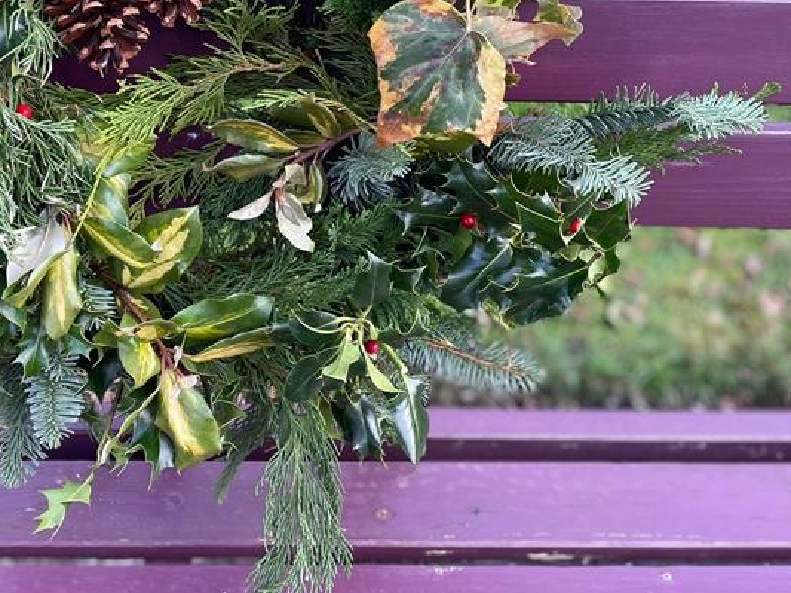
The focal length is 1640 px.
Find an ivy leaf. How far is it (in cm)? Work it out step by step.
Pixel: (435, 73)
Edge pixels: (398, 3), (484, 141)
Span in the image = √((484 - 398)² + (141 - 3)²) = 163 px
True span ≈ 7.0 cm
Distance = focal length × true span / span in the image = 1640 × 7.0 / 163 = 70.4 cm
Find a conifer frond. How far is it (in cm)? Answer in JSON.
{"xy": [299, 516], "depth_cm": 76.9}
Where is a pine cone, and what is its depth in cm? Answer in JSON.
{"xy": [97, 6], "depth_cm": 74.7}
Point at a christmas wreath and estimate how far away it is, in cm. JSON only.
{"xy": [193, 110], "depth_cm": 77.8}
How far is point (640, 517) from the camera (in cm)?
88.5
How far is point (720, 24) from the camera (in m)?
0.889
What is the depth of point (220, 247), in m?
0.808
